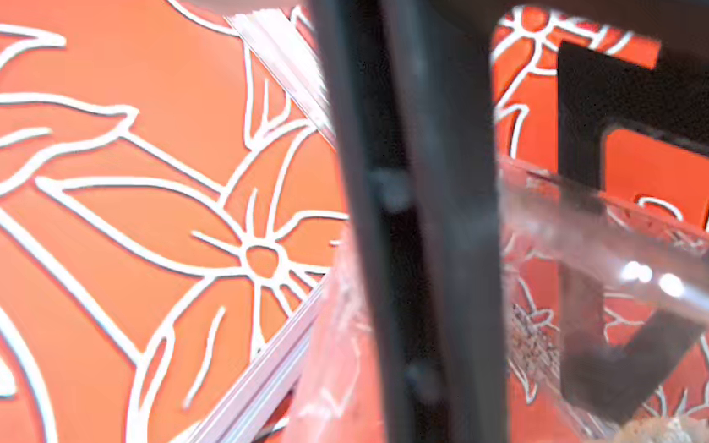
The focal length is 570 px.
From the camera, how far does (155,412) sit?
0.429 m

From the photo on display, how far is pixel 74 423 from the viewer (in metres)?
0.402

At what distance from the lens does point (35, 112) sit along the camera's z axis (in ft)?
1.565

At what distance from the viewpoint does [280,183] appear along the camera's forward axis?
1.924 ft

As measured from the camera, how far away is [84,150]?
48.5cm

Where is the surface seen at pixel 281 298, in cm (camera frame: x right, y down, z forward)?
(-5.6, 6.2, 52.9)

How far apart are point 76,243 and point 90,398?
0.101 m

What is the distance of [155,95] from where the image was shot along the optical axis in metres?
0.546

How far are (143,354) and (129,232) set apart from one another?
87mm

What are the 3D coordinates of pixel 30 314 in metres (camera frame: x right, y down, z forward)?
(-0.189, 0.054, 0.416)

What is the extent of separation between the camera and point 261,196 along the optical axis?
566 millimetres

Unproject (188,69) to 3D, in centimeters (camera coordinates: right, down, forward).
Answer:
(-14.0, -12.9, 58.0)

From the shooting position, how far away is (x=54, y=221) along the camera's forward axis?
450mm

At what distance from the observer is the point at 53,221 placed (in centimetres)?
44.9
